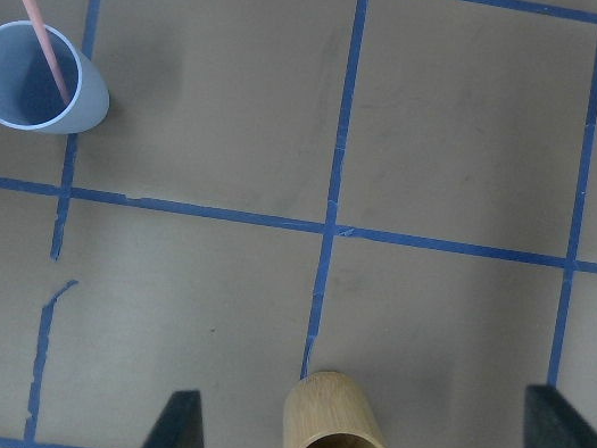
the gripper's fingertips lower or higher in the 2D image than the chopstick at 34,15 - Lower
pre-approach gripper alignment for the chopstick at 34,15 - Left: 21 cm and up: 17 cm
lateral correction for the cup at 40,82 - Left
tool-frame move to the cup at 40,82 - Left: 26 cm, up: 14 cm and forward: 31 cm
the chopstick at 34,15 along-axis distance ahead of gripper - 22 cm
